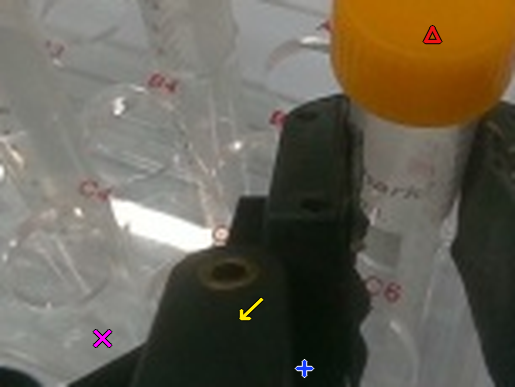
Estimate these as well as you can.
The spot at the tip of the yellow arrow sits 67 mm from the camera.
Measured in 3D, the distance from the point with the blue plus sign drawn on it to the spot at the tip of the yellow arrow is 18 mm.
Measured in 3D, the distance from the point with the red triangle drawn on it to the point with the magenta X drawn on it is 142 mm.
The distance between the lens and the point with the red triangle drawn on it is 59 mm.
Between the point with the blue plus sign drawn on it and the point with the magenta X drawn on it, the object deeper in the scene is the point with the magenta X drawn on it.
